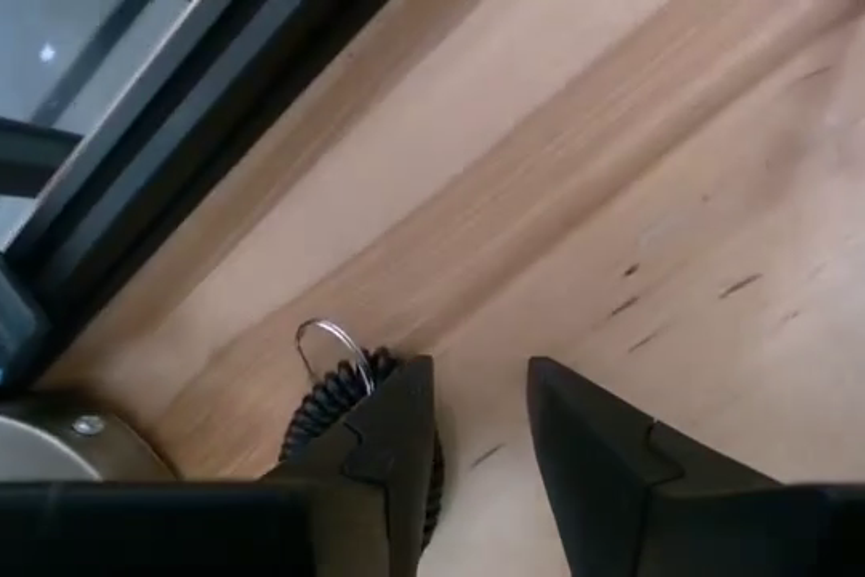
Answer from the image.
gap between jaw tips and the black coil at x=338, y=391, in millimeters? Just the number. 33
